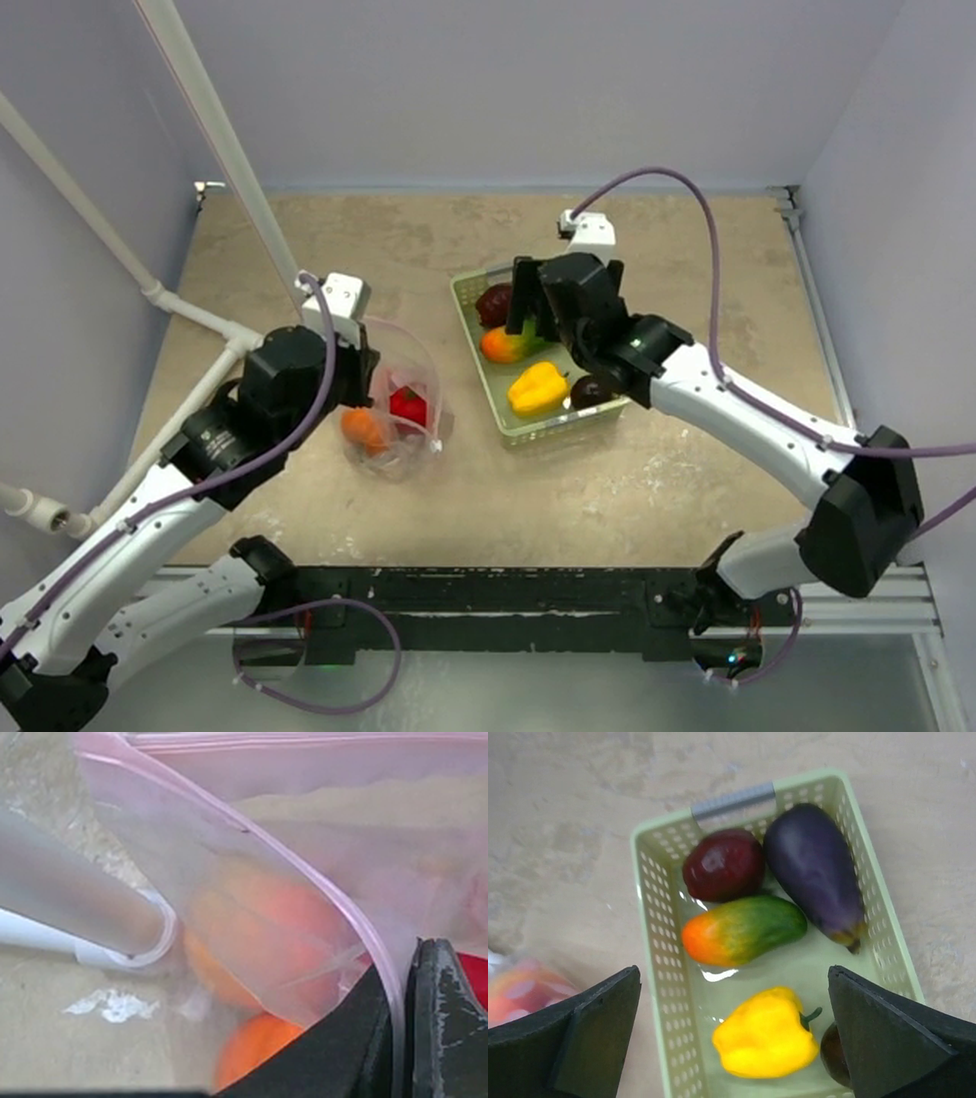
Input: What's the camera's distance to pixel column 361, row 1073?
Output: 8.6cm
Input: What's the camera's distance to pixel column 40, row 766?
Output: 43.5cm
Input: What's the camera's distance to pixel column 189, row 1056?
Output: 39.1cm
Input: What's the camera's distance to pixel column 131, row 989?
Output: 40.2cm
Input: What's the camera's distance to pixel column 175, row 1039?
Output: 39.4cm
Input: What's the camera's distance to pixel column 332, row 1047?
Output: 9.4cm
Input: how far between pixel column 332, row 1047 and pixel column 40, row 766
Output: 37.1cm
